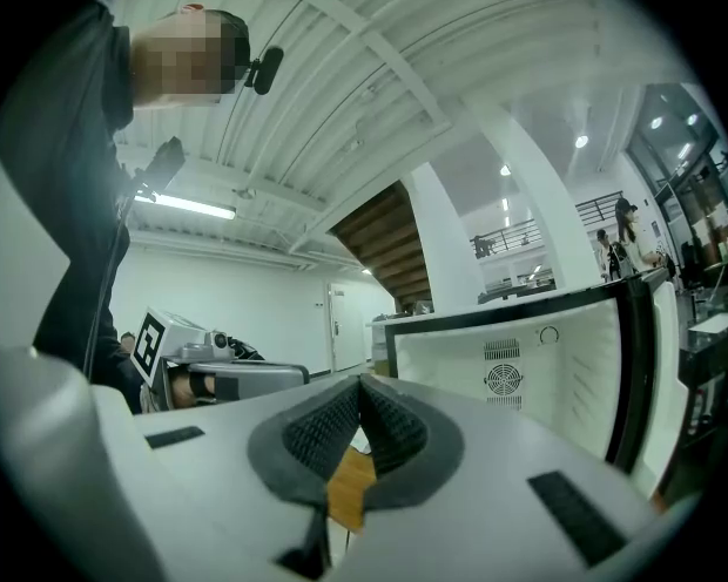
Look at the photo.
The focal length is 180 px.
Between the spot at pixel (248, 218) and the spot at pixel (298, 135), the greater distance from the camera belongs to the spot at pixel (248, 218).
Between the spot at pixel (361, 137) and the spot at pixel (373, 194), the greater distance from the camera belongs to the spot at pixel (373, 194).
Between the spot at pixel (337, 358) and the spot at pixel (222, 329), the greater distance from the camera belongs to the spot at pixel (337, 358).
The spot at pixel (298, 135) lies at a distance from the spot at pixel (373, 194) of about 0.99 m.
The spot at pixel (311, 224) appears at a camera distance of 2.37 m.
